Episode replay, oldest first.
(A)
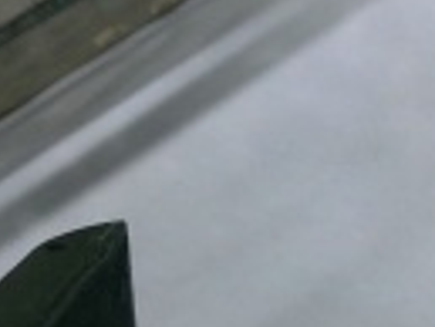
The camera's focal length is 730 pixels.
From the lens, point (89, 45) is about 16.8 centimeters away.
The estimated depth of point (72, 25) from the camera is 15.6 centimeters.
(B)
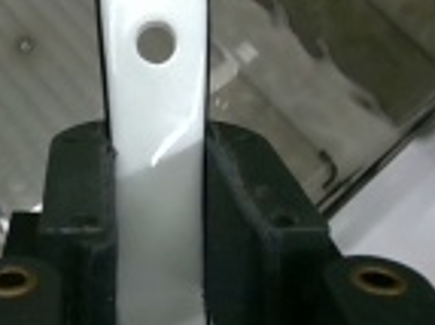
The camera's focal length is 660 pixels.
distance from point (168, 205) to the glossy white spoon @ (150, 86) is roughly 1.6 centimeters
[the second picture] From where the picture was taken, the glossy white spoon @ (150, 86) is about 8.4 centimeters away.
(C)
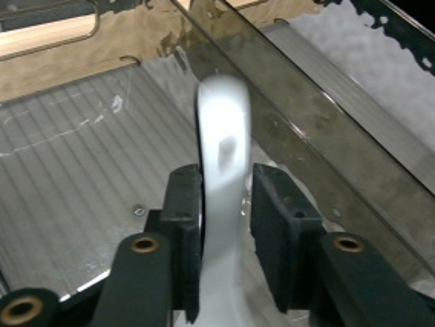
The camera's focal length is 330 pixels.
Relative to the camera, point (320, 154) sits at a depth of 18.0 centimeters.
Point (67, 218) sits 19.6 centimeters from the camera.
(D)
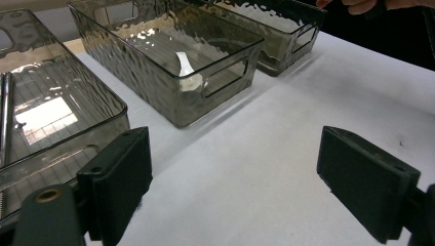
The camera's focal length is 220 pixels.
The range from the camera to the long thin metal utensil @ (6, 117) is 25.9 centimeters.
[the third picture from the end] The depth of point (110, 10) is 8.3 centimeters.
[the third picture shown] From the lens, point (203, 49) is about 21.9 centimeters away.
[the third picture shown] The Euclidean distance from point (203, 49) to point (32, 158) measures 13.2 centimeters.
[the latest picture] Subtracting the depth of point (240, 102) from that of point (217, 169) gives -8.2 centimeters.
